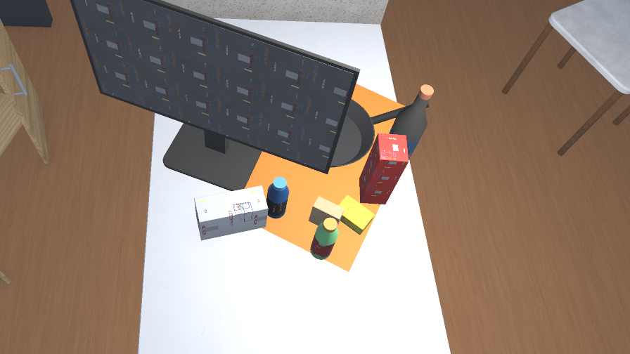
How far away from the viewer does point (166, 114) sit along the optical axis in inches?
50.35

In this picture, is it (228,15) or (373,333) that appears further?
(228,15)

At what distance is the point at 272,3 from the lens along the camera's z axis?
161.6 cm

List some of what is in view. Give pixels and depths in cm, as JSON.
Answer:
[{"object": "monitor", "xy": [217, 87], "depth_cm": 112.9}, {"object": "sponge", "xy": [355, 215], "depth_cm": 129.7}, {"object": "box", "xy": [383, 168], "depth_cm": 120.9}]

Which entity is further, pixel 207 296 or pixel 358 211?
pixel 358 211

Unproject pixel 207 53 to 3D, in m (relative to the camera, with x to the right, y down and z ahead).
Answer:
(-0.213, -0.244, 1.051)

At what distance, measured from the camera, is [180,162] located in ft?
4.37

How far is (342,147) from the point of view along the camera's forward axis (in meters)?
1.43

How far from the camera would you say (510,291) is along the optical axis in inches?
77.83

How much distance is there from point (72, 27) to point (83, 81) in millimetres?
315

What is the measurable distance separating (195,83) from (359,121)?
1.648 feet

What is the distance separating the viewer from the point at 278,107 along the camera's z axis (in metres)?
1.12

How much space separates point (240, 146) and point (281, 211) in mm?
224

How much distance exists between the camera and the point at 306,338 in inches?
45.86

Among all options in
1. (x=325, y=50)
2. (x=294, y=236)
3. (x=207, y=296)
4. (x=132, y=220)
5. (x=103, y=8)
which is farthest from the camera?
(x=132, y=220)

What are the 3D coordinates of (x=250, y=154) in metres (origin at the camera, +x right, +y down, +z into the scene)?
(-0.166, -0.059, 1.373)

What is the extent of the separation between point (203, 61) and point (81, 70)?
138.3cm

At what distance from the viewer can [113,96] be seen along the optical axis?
4.236 ft
